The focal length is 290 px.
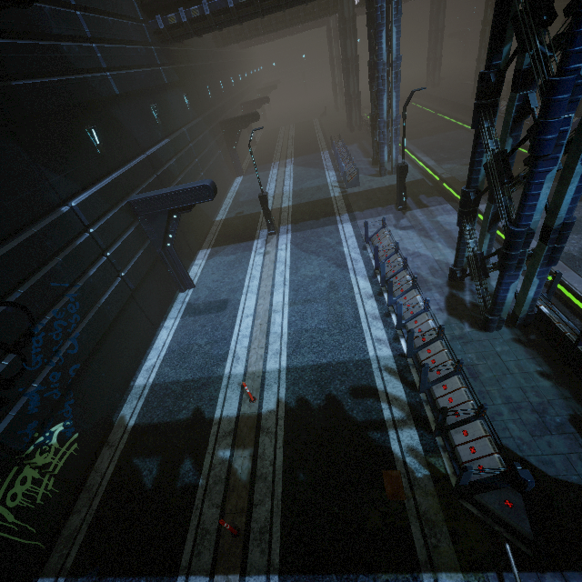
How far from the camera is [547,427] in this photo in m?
6.92

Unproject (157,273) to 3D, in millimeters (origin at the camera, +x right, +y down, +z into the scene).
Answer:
(-6209, -826, 13562)

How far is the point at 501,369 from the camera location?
27.0ft

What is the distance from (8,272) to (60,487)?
5775mm

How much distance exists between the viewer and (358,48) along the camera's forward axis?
6175cm

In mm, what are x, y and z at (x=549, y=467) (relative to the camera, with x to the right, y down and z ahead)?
(5633, 3851, 6336)

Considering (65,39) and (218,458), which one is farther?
(65,39)

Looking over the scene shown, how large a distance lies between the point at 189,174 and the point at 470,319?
672 inches

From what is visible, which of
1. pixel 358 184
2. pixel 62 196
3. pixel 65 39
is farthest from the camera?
pixel 358 184

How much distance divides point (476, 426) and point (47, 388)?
1065cm

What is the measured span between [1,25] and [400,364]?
14.8 meters

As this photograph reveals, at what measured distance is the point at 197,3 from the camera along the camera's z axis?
15695 millimetres

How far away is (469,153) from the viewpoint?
77.6 feet

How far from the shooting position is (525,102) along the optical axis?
7.50m

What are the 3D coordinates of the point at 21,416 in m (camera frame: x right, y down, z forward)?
(-6.39, 2.96, 6.90)

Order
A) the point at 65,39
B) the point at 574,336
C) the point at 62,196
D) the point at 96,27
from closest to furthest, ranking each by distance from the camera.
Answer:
1. the point at 574,336
2. the point at 62,196
3. the point at 65,39
4. the point at 96,27

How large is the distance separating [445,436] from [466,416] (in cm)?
71

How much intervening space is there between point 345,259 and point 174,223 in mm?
7938

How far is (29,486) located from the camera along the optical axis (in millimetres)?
7027

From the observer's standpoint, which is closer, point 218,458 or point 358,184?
point 218,458

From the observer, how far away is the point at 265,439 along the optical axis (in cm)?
814

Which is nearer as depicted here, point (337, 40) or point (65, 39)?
point (65, 39)

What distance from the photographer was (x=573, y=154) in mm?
6074
